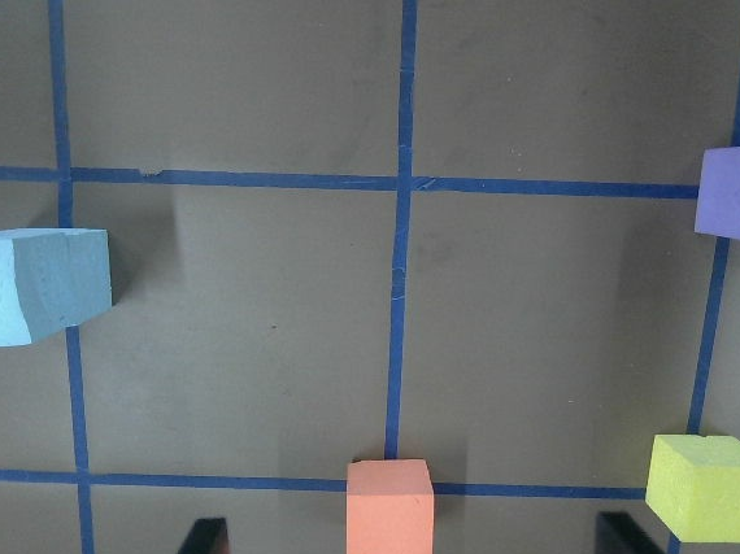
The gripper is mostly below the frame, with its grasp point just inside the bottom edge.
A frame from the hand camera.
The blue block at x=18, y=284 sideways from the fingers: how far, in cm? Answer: Left 20.2 centimetres.
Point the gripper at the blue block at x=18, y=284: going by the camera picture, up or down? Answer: Up.
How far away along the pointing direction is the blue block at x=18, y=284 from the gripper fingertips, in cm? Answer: About 17.8 centimetres.
